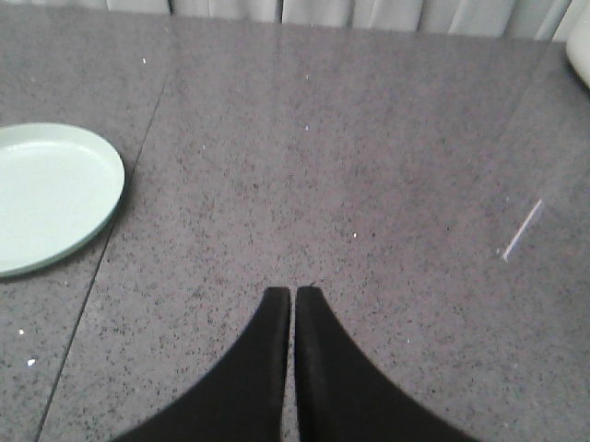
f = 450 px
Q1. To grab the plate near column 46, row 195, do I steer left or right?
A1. left

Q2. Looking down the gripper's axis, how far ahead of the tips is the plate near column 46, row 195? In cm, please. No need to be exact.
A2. 30 centimeters

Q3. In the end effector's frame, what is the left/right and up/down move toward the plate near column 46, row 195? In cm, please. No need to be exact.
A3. 23 centimeters left / 7 centimeters down

